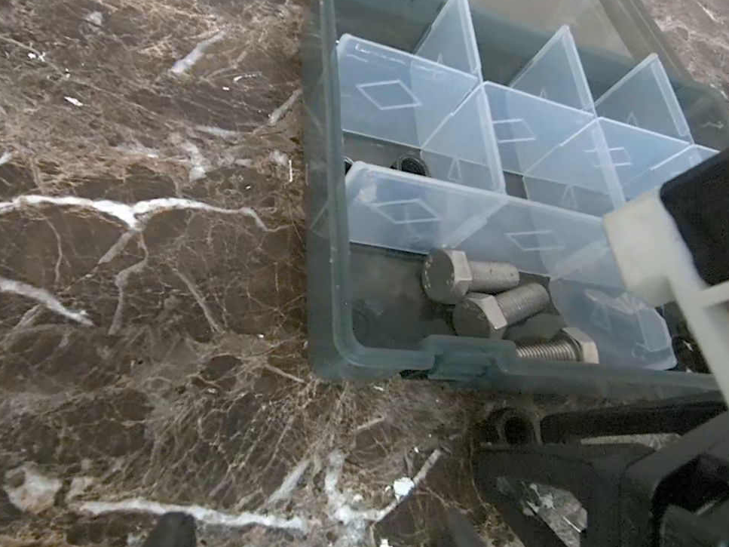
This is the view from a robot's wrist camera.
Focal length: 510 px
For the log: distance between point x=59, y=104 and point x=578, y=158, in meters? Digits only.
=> 0.261
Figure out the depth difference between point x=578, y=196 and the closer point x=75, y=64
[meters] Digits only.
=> 0.064
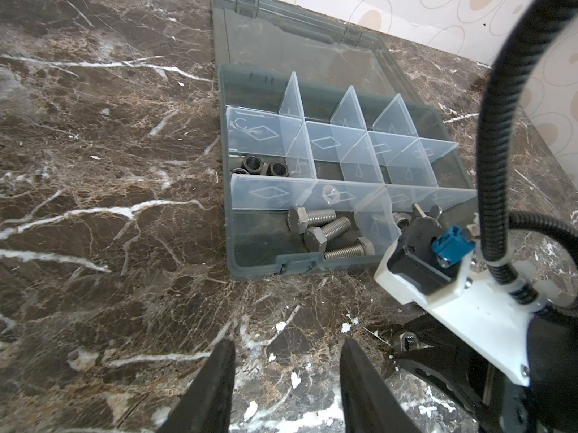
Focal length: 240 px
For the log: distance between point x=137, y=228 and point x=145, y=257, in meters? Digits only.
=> 0.025
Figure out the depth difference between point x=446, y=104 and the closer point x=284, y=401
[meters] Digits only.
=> 0.275
